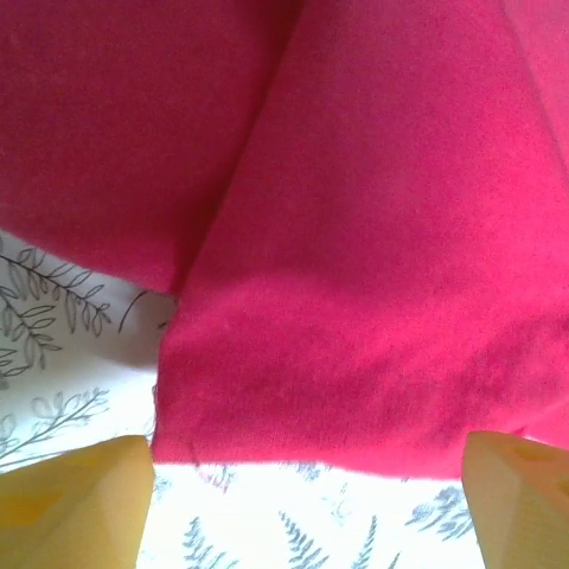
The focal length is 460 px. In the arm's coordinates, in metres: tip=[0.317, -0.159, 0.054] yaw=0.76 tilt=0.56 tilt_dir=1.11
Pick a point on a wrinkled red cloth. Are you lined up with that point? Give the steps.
Wrinkled red cloth: pixel (402, 204)
Spot straight below the gripper: (253, 399)
Gap right in the picture ~ 0.047 m
Gap up in the picture ~ 0.045 m
Picture right, in the arm's axes = (cos(yaw), sin(yaw)) = (cos(0.76), sin(0.76)) = (0.725, 0.689)
Picture up, in the arm's axes = (-sin(yaw), cos(yaw)) = (-0.689, 0.725)
Move = gap right * picture right + gap up * picture up = 0.047 * (0.725, 0.689) + 0.045 * (-0.689, 0.725) = (0.003, 0.065) m
Target = tip + move = (0.317, -0.159) + (0.003, 0.065) = (0.320, -0.094) m
Distance to move = sqrt(0.003**2 + 0.065**2) = 0.065 m
Lined up (within 0.02 m)? 0.065 >= 0.02, so no
